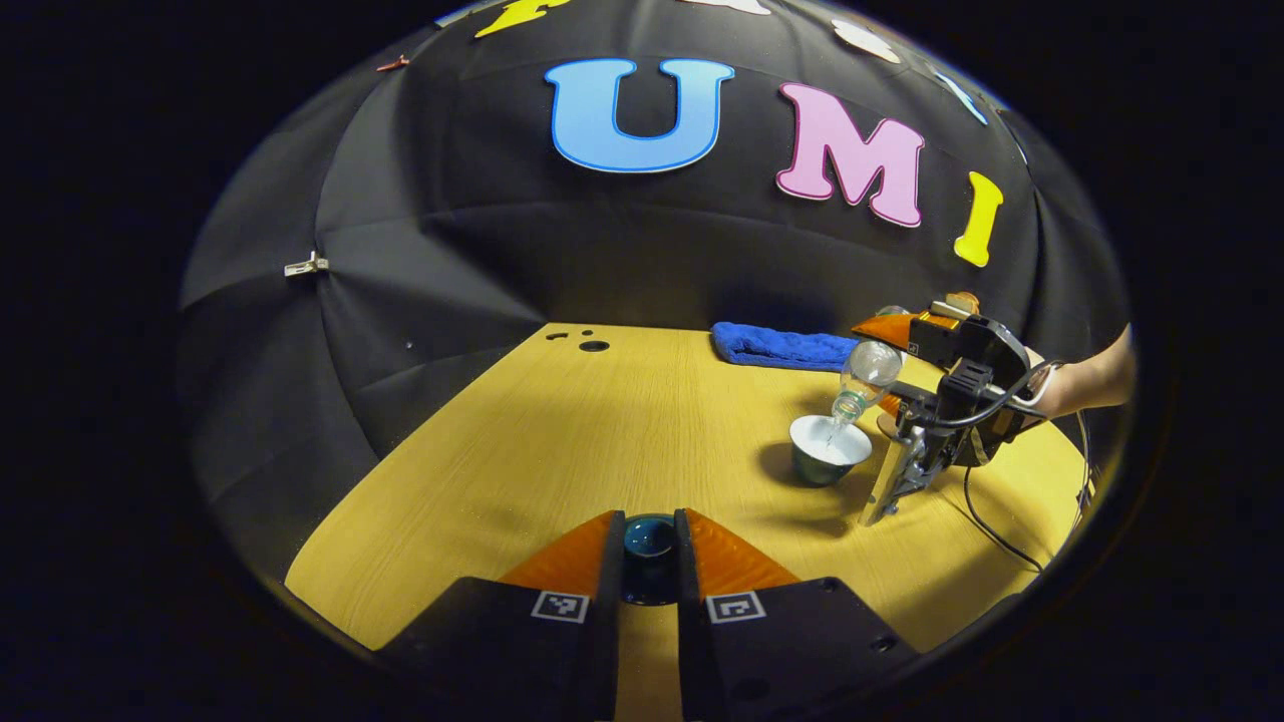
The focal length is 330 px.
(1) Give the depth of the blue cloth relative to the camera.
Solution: 0.56 metres.
